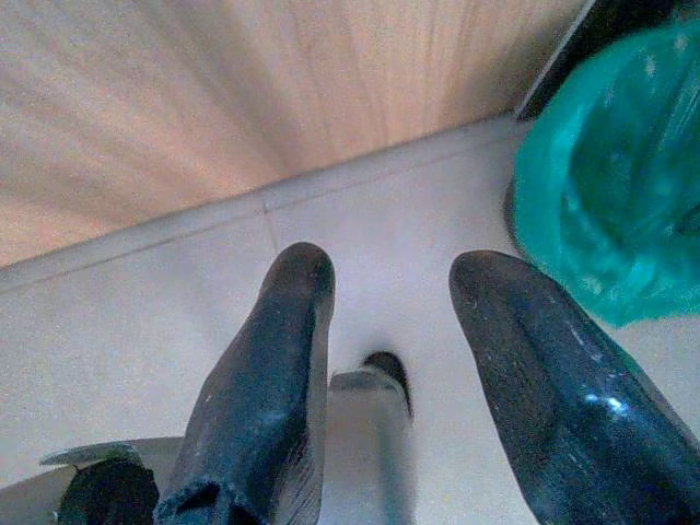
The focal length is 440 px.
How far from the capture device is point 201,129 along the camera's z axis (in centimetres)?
43.5

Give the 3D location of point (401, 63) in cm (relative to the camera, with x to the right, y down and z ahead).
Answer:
(4.9, -18.1, 41.7)

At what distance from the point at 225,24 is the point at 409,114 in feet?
0.944

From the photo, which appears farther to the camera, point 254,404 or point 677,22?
point 677,22

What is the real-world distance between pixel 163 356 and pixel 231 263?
178mm

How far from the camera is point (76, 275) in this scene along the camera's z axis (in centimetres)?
69.3

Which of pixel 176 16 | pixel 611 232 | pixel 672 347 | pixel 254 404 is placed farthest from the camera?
pixel 672 347

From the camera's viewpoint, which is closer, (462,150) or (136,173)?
(136,173)

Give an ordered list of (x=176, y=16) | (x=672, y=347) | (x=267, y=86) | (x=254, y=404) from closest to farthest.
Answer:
(x=254, y=404), (x=176, y=16), (x=267, y=86), (x=672, y=347)

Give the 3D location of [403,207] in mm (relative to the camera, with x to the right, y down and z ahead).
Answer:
(78, -71, 658)

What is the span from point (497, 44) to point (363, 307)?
384 mm

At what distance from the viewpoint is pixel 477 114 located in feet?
1.980

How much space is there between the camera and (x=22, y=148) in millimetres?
383

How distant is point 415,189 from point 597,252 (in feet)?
0.903

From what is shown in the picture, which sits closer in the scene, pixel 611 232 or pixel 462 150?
pixel 611 232

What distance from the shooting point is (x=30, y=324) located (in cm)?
69.2

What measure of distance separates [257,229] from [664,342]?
599mm

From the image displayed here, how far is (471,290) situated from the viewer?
0.088 meters

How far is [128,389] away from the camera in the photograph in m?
0.674

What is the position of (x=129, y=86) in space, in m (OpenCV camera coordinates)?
(-0.171, -0.129, 0.338)

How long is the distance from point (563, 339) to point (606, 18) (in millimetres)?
488

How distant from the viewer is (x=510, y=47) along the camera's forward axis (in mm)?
439

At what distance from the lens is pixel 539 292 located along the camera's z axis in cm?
7.1
